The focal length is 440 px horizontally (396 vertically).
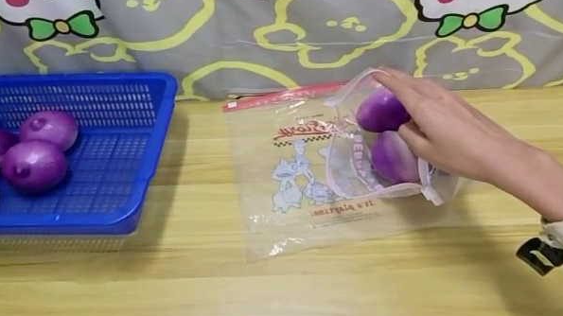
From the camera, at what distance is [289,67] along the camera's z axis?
68.5 centimetres

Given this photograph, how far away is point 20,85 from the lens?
2.115ft

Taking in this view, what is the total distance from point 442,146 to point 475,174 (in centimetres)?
3.7

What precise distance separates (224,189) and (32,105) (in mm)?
340

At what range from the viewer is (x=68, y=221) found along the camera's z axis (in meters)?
0.482

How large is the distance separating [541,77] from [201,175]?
0.567 meters

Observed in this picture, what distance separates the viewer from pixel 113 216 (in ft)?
1.584

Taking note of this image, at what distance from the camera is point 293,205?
59.8 cm

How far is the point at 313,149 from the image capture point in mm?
662

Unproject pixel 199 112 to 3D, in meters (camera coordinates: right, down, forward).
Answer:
(-0.135, -0.083, 0.715)

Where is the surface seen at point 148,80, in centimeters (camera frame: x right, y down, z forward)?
(-19.6, -12.6, 63.1)

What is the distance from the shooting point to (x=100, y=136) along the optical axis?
68.2 centimetres

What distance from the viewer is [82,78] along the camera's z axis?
2.084ft

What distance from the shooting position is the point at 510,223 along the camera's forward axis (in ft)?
1.846

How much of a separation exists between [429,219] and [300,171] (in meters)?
0.180

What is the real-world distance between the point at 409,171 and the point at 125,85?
0.420 meters

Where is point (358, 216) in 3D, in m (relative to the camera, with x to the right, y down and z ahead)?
(0.097, 0.080, 0.584)

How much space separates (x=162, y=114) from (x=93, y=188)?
0.158 m
